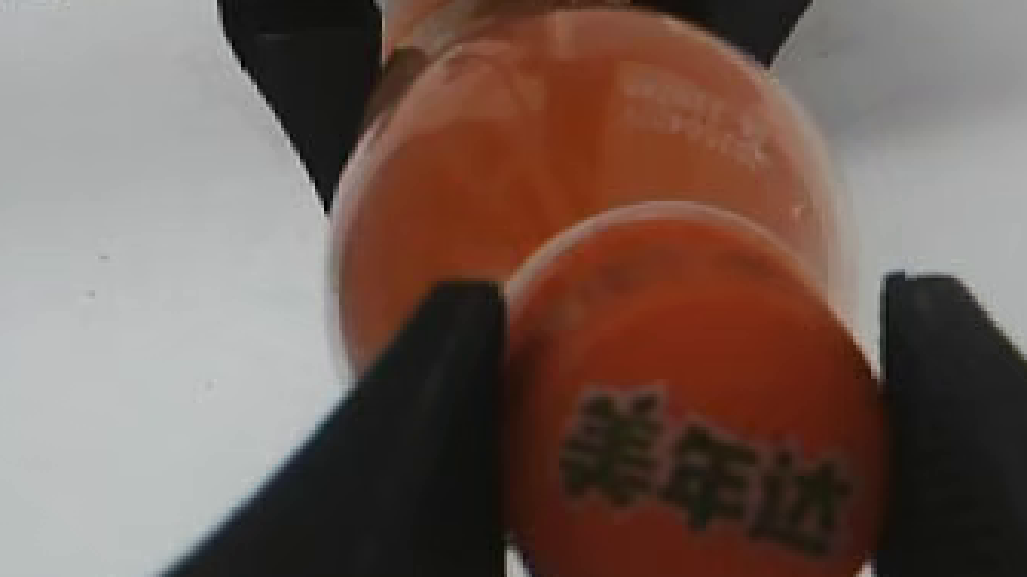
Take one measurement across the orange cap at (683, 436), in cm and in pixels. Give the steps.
Actual size ≈ 2.7 cm
Opposite edges: (505, 436), (884, 436)
Size in the image = 884 - 505 = 379 px
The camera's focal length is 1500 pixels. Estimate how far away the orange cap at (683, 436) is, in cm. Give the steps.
Depth = focal length * actual size / size in the image = 1500 * 2.7 / 379 = 10.7 cm
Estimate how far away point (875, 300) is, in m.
0.363
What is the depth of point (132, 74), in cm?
32.6
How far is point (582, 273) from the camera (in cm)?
11.3
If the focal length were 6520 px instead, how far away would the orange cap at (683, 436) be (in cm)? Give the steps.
Depth = focal length * actual size / size in the image = 6520 * 2.7 / 379 = 46.4 cm
